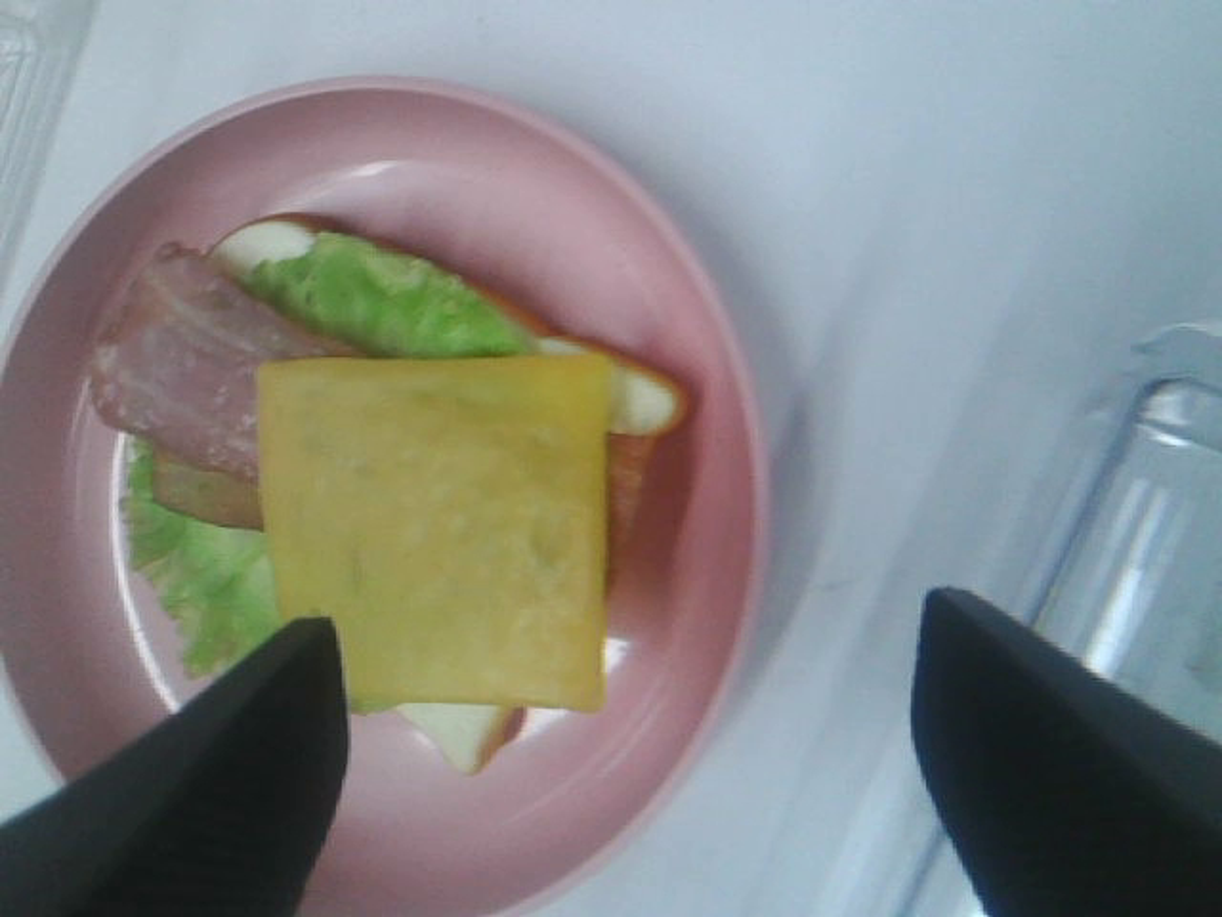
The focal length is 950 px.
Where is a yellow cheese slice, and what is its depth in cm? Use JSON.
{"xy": [434, 488], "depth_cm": 21.9}
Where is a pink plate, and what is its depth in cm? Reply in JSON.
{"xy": [443, 170], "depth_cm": 24.4}
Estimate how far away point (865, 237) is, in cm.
23.6
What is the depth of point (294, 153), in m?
0.244
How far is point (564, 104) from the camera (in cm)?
25.0
